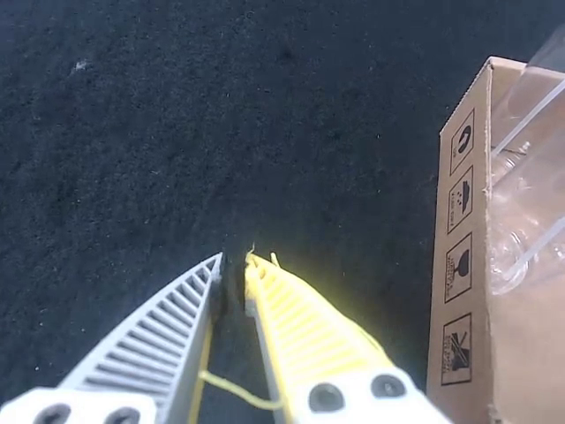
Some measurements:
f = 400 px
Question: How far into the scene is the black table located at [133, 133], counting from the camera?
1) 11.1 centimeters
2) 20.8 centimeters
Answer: 2

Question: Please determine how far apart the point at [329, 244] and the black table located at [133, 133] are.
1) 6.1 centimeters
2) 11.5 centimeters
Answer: 2

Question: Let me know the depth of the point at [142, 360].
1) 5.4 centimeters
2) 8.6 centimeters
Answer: 2

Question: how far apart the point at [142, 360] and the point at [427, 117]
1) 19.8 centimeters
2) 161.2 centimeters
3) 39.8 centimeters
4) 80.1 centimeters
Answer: 1

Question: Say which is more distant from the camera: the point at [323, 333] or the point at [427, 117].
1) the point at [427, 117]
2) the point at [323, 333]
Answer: 1

